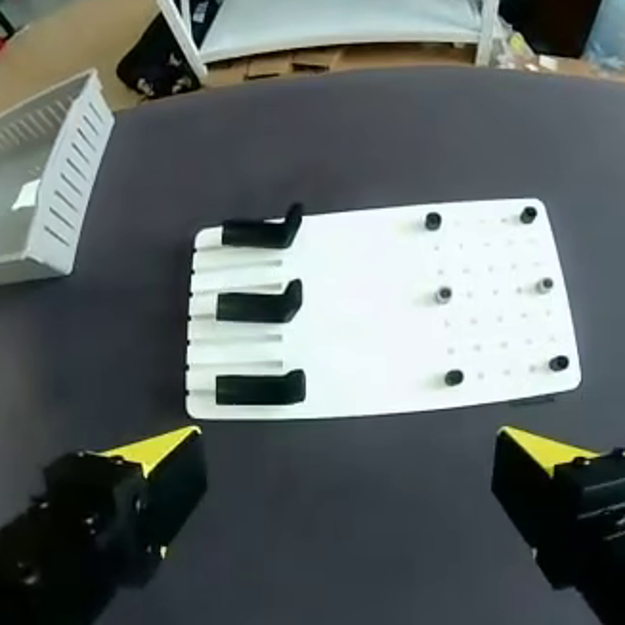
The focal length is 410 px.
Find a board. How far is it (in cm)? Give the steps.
Position in the image: (387, 285)
Edges: (367, 211), (385, 413)
Apparent size = √((385 − 367)² + (413 − 211)²) = 203 px
Real size ≈ 15.7 cm
Distance from the camera = focal length × real size ÷ apparent size = 410 × 15.7 ÷ 203 = 31.7 cm
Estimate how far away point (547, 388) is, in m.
0.267
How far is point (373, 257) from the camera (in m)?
0.309
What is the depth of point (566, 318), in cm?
28.2
